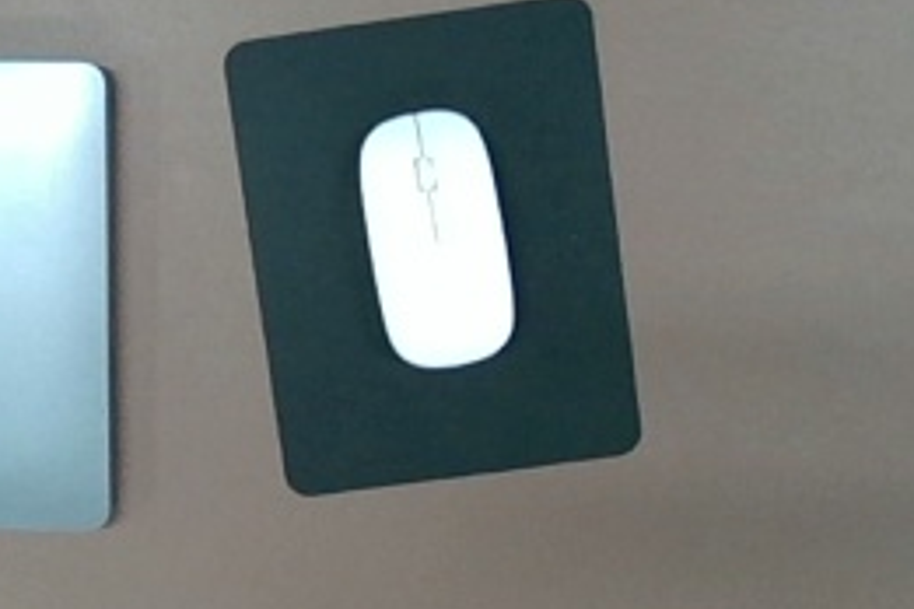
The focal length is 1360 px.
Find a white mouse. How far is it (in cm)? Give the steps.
Location: (428, 169)
Edges: (413, 112), (459, 367)
Size in pixels = √((459 − 413)² + (367 − 112)²) = 259 px
Real size ≈ 11.4 cm
Distance = focal length × real size / size in pixels = 1360 × 11.4 / 259 = 59.9 cm
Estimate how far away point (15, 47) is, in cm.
60.6
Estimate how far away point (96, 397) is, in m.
0.615
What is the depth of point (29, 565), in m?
0.635
